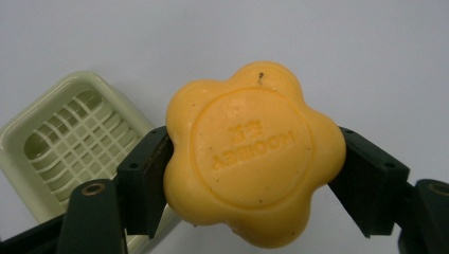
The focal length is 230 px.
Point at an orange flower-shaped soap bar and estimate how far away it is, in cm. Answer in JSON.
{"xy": [253, 153], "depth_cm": 6.8}
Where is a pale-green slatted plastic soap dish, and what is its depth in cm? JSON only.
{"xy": [69, 138], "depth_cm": 16.8}
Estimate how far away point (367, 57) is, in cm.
19.1
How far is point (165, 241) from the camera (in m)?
0.16
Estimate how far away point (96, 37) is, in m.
0.21
